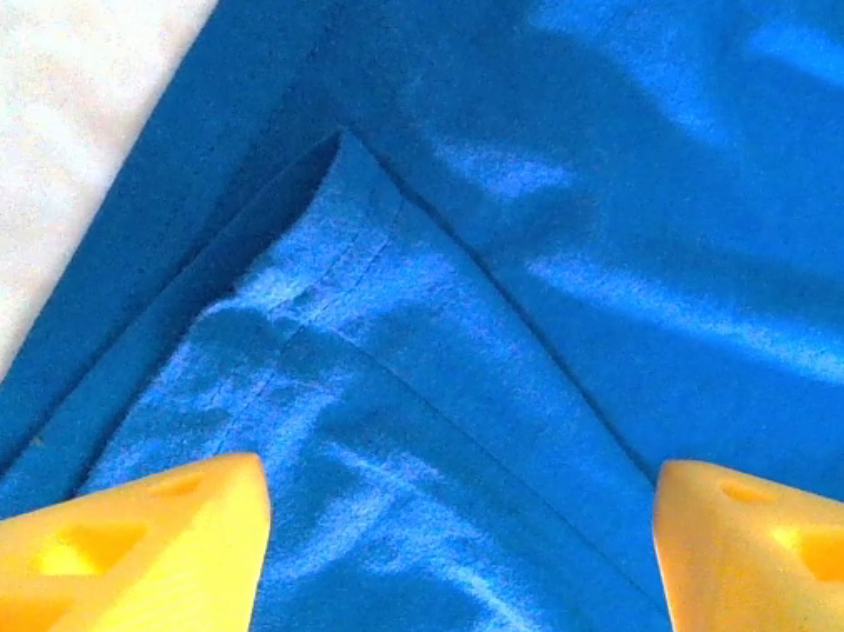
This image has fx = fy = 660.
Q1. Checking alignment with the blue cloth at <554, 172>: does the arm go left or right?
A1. Right

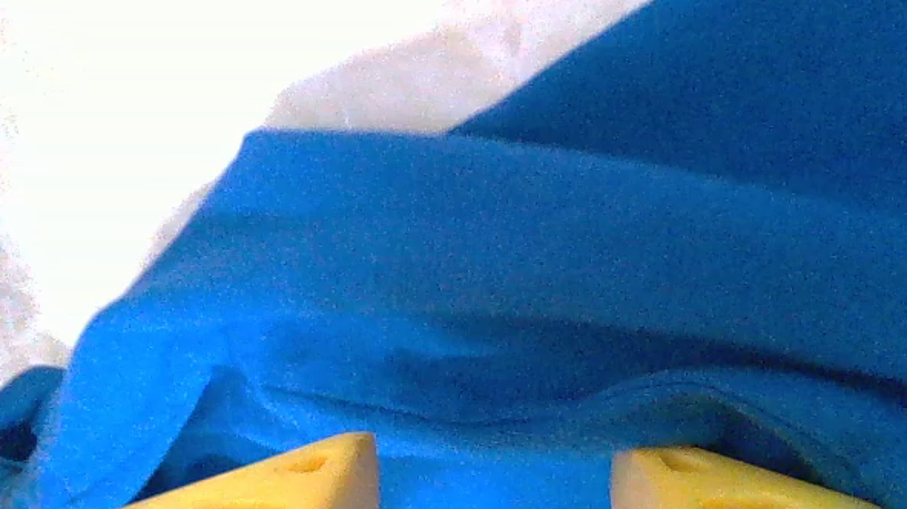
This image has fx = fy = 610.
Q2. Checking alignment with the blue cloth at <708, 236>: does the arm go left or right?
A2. Right

